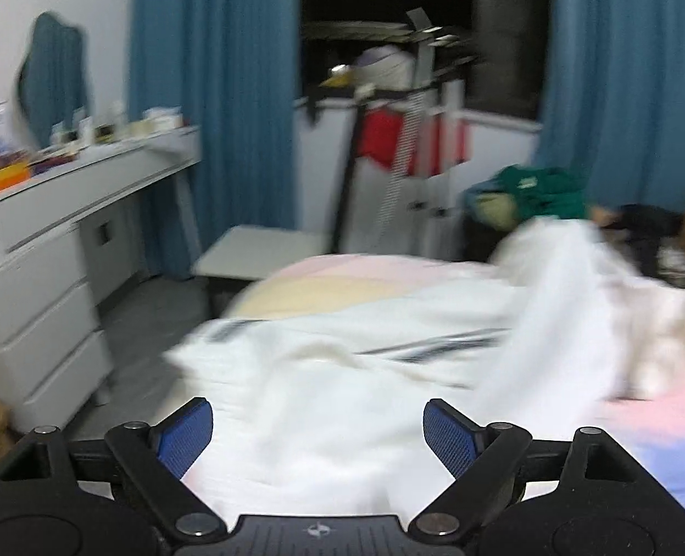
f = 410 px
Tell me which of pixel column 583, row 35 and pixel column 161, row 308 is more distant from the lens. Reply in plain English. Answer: Pixel column 161, row 308 is the farther one.
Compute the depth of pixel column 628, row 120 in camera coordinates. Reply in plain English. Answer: Roughly 1.47 m from the viewpoint.
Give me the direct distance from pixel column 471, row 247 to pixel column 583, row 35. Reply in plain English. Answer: Close to 1.12 m.
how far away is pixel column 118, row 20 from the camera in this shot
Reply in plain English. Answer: Its depth is about 1.50 m.
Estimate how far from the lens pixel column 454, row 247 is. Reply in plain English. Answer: It's 1.73 m away.
